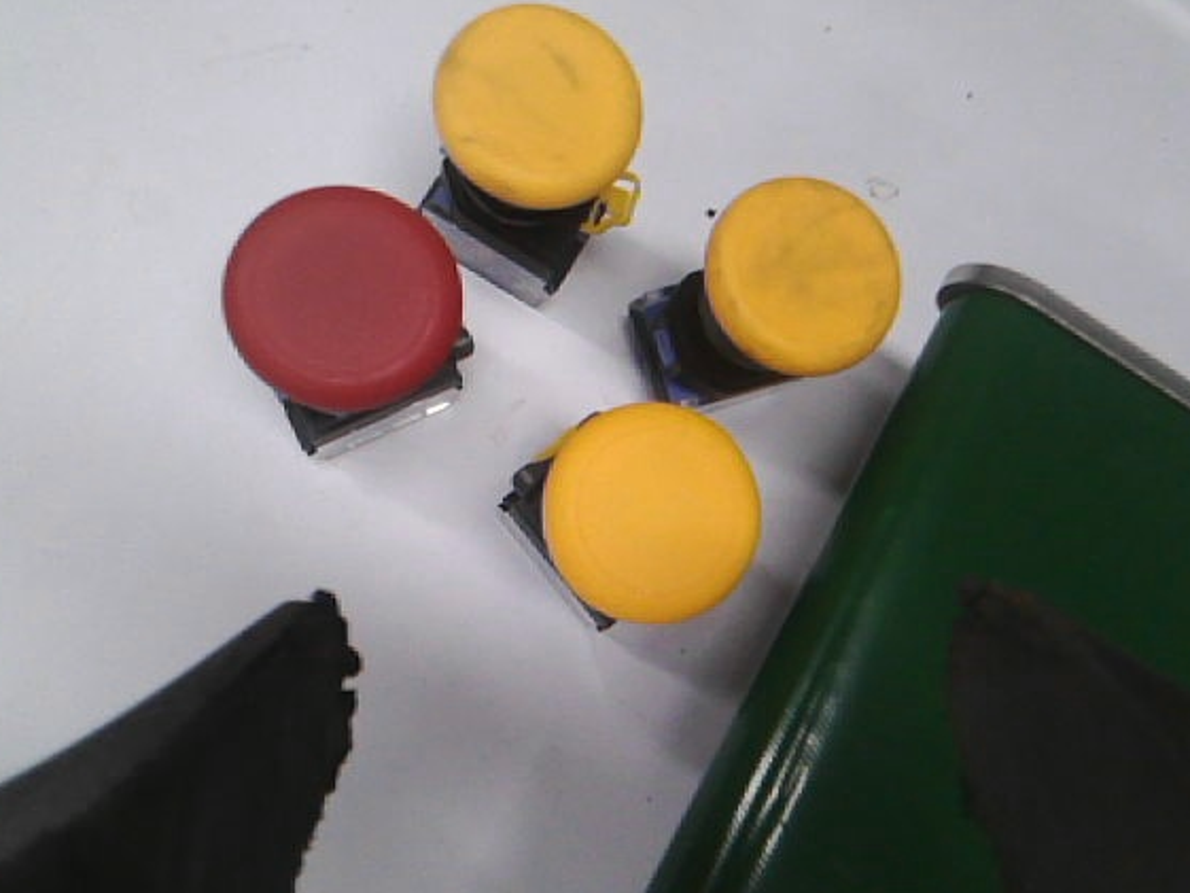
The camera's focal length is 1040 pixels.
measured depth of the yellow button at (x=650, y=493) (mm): 177
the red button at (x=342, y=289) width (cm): 4
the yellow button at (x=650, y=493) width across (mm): 38
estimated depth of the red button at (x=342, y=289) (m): 0.17
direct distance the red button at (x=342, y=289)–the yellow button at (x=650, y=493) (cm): 6
